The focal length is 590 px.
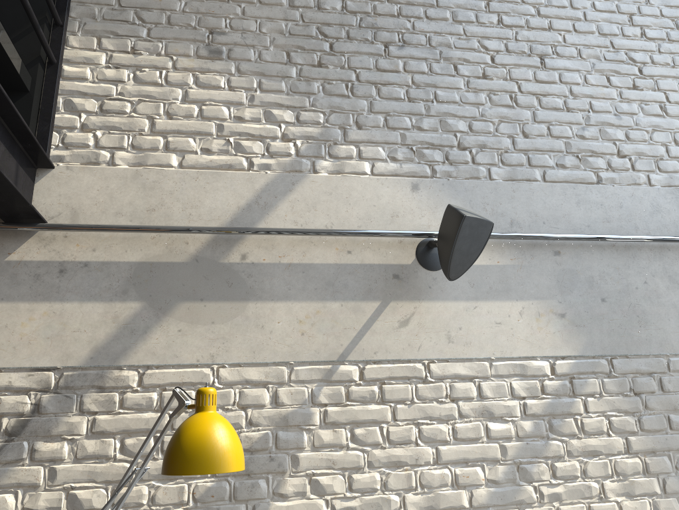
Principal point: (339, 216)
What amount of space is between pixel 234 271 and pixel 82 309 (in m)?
0.56

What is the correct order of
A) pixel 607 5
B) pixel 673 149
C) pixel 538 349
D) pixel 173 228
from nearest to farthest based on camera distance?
1. pixel 173 228
2. pixel 538 349
3. pixel 673 149
4. pixel 607 5

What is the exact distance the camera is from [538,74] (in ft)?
9.51

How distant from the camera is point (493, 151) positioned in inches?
107

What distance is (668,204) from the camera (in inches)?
110

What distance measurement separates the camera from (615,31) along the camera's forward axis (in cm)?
308

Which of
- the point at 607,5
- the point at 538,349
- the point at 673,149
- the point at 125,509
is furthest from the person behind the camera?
the point at 607,5

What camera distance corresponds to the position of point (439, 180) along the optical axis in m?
2.60

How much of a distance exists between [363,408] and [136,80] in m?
1.64

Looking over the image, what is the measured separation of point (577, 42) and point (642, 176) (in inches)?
30.1

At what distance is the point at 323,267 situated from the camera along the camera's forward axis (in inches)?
93.4

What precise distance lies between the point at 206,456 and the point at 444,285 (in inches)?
52.7

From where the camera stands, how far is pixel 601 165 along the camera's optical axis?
2790 millimetres

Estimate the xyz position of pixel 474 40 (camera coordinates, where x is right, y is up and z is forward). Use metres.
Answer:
(0.67, 0.87, 2.89)

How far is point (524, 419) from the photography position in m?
2.33

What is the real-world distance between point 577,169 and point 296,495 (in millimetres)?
1886

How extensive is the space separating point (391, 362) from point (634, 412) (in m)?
1.04

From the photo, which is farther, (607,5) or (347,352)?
(607,5)

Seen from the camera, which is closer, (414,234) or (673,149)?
(414,234)

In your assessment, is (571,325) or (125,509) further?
(571,325)

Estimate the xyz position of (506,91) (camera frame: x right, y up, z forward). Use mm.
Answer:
(809, 602, 2836)

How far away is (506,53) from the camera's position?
9.55 feet

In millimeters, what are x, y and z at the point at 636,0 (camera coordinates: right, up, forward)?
(1614, 1175, 3191)
